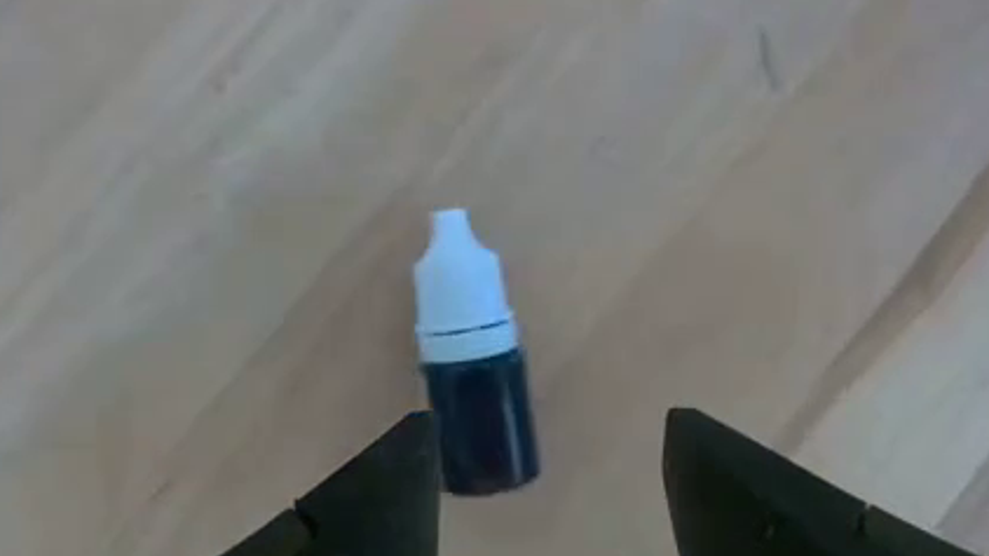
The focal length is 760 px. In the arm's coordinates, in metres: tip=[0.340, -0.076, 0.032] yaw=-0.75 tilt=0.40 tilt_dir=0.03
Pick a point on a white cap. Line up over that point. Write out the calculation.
White cap: at (462, 289)
Spot straight below the gripper: (503, 407)
Error right in the image ≈ -0.006 m
Error up in the image ≈ 0.020 m
Image right, in the arm's axes = (cos(yaw), sin(yaw)) = (cos(-0.75), sin(-0.75)) = (0.732, -0.682)
Image up, in the arm's axes = (-sin(yaw), cos(yaw)) = (0.682, 0.732)
Move = error right * image right + error up * image up = -0.006 * (0.732, -0.682) + 0.020 * (0.682, 0.732) = (0.009, 0.019) m
New position = tip + move = (0.340, -0.076) + (0.009, 0.019) = (0.349, -0.057) m
Distance to move = sqrt(0.009^2 + 0.019^2) = 0.021 m
Lined up already (within 0.02 m)? 0.021 >= 0.02, so no
